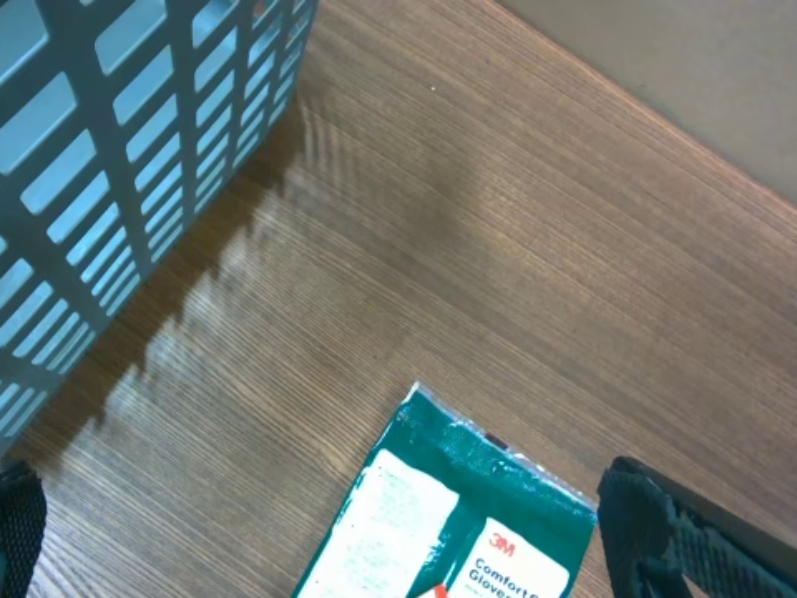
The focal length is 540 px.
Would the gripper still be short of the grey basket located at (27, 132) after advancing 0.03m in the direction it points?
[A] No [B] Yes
[B] Yes
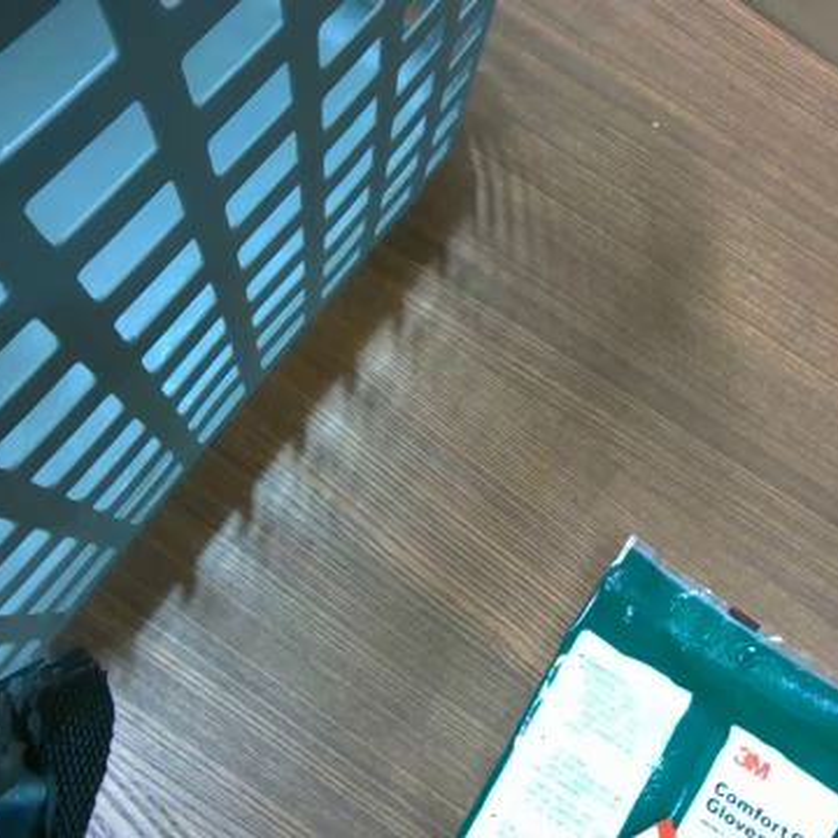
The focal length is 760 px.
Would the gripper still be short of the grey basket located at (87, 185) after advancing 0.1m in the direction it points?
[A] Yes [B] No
[B] No
